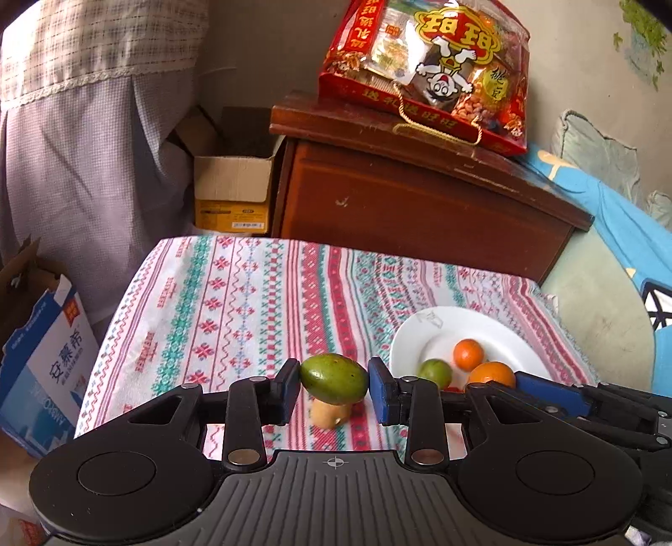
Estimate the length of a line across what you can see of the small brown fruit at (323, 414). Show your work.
True size ≈ 2.8 cm
Edge pixels: (309, 412), (347, 419)
Size in the image = √((347 − 309)² + (419 − 412)²) = 39 px
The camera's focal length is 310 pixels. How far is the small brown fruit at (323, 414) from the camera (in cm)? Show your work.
Depth = focal length × true size ÷ size in the image = 310 × 2.8 ÷ 39 = 22.3 cm
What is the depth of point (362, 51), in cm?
40.9
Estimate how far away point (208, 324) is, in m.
0.268
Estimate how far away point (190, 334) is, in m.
0.252
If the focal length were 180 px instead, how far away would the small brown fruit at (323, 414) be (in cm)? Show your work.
Depth = focal length × true size ÷ size in the image = 180 × 2.8 ÷ 39 = 12.9 cm
